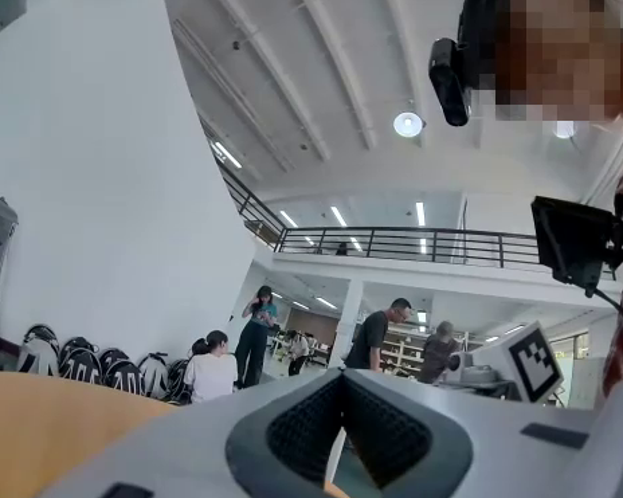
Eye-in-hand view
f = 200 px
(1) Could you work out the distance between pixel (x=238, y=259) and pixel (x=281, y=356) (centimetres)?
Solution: about 515.8 cm
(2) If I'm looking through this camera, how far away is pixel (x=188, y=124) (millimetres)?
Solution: about 2102 mm
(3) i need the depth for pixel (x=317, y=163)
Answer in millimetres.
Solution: about 6681 mm
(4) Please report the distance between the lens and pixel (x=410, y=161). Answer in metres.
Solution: about 5.224 m
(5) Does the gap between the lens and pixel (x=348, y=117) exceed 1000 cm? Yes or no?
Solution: no
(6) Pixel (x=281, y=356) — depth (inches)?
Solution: about 260.2 in
